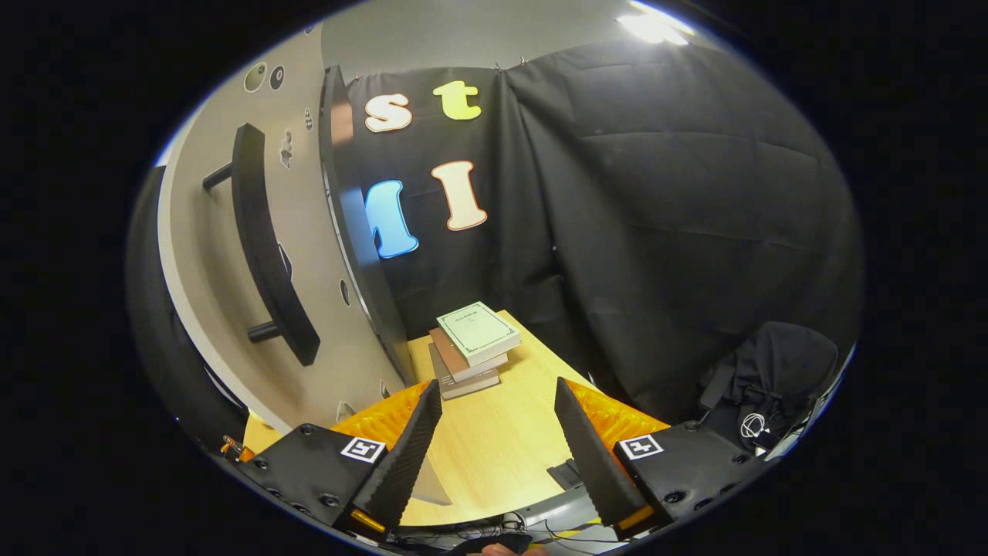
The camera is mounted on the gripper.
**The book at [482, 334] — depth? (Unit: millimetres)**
678

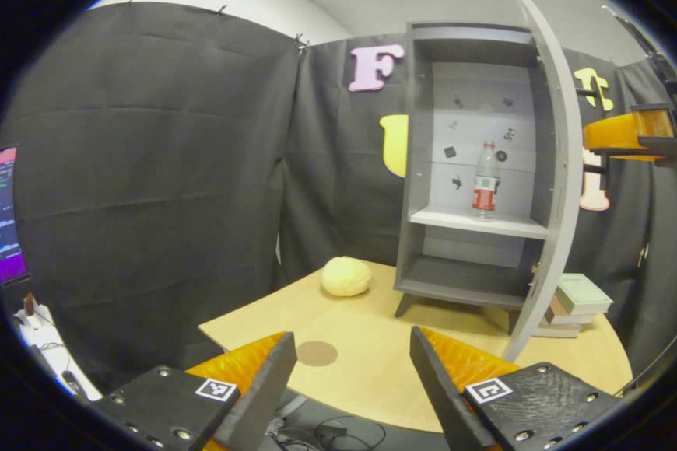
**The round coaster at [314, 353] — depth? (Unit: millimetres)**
505

